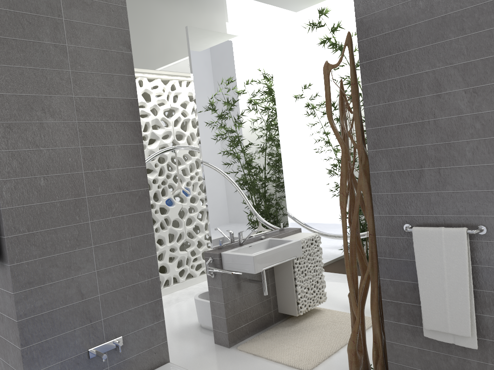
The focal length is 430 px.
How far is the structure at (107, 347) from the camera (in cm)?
226.9
